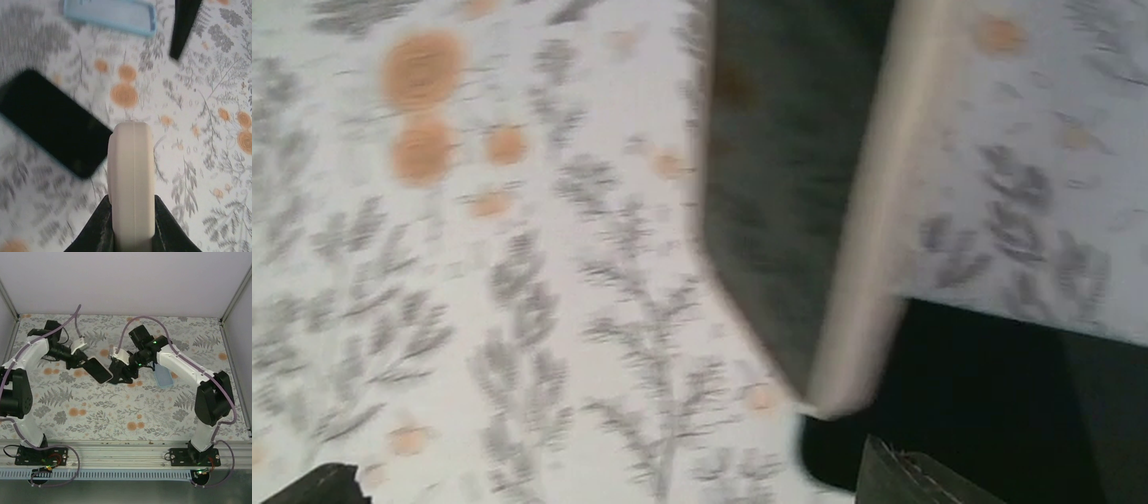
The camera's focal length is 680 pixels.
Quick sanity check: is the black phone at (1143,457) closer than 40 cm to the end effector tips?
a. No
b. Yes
b. Yes
